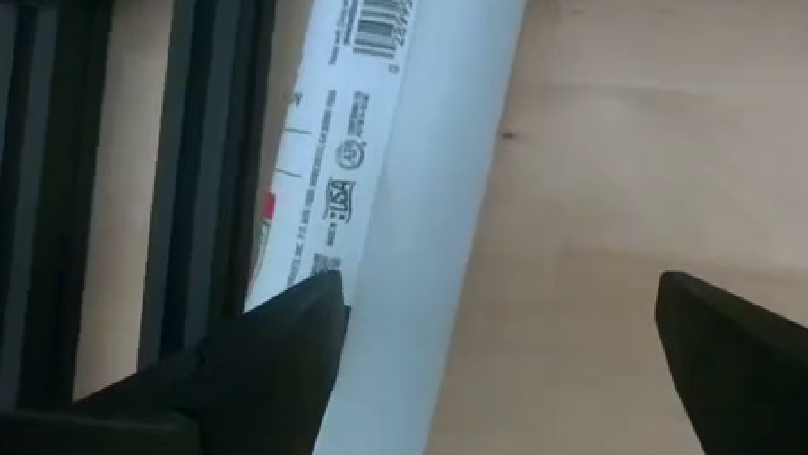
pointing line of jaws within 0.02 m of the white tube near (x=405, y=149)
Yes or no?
no
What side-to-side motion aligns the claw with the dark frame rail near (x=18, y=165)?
Roughly 13.1 cm left for the dark frame rail near (x=18, y=165).
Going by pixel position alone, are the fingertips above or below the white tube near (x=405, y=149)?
In the photo, the fingertips are below the white tube near (x=405, y=149).
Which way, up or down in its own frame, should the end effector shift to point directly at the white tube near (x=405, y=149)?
For pointing at the white tube near (x=405, y=149), the required vertical shift in the end effector's frame is up.
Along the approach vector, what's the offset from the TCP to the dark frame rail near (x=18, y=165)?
Something like 5.3 cm.
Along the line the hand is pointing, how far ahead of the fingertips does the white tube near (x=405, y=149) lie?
Roughly 1.2 cm.
